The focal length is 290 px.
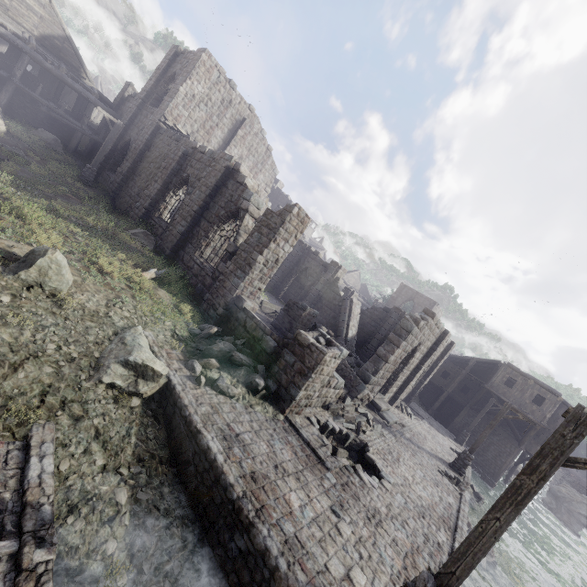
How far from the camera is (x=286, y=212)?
1159cm

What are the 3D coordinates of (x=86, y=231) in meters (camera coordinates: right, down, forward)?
(-7.66, -2.29, 10.88)

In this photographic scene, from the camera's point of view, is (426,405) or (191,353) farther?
(426,405)

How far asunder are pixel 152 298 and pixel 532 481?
10525 mm

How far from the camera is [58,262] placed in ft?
21.5

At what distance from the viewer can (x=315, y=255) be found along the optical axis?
92.5ft

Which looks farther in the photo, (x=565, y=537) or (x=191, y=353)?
(x=565, y=537)

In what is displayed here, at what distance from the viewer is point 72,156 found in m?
22.8

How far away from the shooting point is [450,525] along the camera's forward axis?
32.7ft

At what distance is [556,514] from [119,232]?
53537 mm

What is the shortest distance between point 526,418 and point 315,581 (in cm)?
1638

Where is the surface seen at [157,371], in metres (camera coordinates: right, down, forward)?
(-3.04, 1.73, 6.55)

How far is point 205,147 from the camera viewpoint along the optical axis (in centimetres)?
1648

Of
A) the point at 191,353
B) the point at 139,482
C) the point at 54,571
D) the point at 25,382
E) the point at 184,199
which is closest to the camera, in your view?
the point at 54,571

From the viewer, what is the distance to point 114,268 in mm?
9320

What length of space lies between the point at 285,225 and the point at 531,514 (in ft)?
122

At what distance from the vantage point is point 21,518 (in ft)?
12.1

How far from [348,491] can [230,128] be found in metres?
25.4

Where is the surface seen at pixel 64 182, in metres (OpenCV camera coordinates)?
(-13.36, -6.45, 17.14)

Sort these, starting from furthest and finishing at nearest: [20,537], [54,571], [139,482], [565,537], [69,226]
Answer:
[565,537], [69,226], [139,482], [54,571], [20,537]

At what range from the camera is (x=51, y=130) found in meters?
23.8

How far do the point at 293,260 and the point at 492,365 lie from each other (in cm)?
2588

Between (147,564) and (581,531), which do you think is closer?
(147,564)
